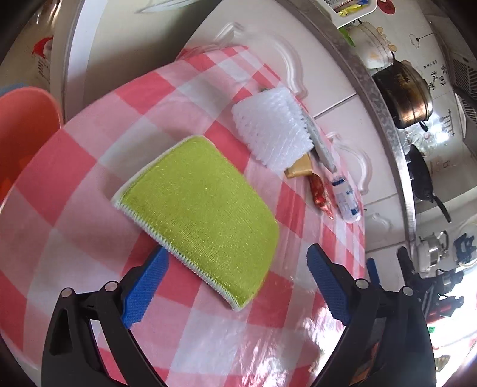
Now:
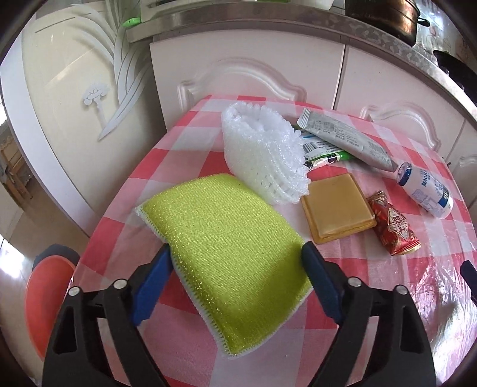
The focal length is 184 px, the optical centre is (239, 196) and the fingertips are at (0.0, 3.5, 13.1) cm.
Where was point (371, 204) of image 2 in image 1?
[317, 176]
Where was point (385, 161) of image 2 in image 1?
[331, 165]
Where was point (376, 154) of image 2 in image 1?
[329, 157]
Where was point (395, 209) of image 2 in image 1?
[326, 190]
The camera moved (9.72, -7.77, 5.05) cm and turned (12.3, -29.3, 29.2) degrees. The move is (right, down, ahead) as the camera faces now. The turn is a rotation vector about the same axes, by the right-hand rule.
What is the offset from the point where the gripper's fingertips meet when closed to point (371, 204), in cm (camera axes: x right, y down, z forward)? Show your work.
Match in image 1: (317, 176)
Lens distortion: too large to triangulate
Depth by eye ≈ 14.2 cm
Right of the camera ≈ 12.5 cm
Down from the camera ≈ 0.7 cm
Offset = (right, down, depth) − fingertips = (12.5, 0.7, 14.2) − (0.0, 3.5, 13.1) = (12.5, -2.8, 1.1) cm
If I closed now, would that point be between the fingertips? no
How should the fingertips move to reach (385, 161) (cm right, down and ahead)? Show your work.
Match in image 1: (331, 165)
Lens distortion: too large to triangulate
Depth by eye ≈ 16.8 cm
Right of the camera ≈ 17.7 cm
Down from the camera ≈ -4.3 cm
Offset = (right, down, depth) − fingertips = (17.7, -4.3, 16.8) − (0.0, 3.5, 13.1) = (17.7, -7.8, 3.7) cm
If I closed now, would that point be between the fingertips? no
